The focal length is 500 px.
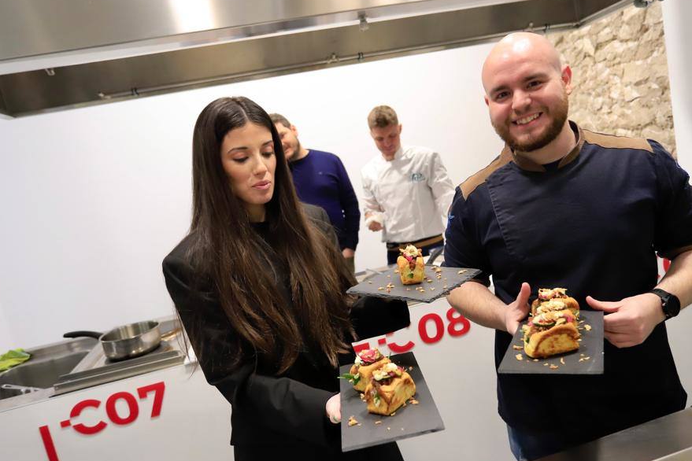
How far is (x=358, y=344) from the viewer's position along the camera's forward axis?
2.53 metres

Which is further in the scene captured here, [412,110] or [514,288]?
[412,110]

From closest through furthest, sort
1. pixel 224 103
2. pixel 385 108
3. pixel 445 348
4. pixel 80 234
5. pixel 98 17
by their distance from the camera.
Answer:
pixel 224 103 < pixel 98 17 < pixel 445 348 < pixel 385 108 < pixel 80 234

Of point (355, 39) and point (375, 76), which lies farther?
point (375, 76)

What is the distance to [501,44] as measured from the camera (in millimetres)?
1406

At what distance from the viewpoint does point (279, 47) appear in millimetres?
2865

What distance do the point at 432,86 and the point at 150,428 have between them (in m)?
4.11

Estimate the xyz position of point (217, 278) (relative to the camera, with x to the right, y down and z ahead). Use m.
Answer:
(-0.34, 0.13, 1.32)

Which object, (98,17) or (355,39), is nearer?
(98,17)

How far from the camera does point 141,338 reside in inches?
99.0

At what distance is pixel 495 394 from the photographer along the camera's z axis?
2750 mm

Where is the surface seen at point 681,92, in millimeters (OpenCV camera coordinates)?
(2309, -951, 3330)

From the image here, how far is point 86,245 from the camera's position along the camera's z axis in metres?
4.58

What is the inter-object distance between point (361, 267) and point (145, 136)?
2.45 m

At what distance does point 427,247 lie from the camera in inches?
157

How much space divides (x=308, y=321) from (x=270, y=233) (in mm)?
288

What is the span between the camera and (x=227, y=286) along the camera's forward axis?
1312 millimetres

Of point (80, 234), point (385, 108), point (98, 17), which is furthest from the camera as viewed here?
point (80, 234)

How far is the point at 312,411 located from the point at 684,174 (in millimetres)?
1245

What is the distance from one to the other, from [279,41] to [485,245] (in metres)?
1.93

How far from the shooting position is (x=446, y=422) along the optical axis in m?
2.71

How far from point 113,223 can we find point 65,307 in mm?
879

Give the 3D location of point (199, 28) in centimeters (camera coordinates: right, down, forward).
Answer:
(-50, -69, 172)
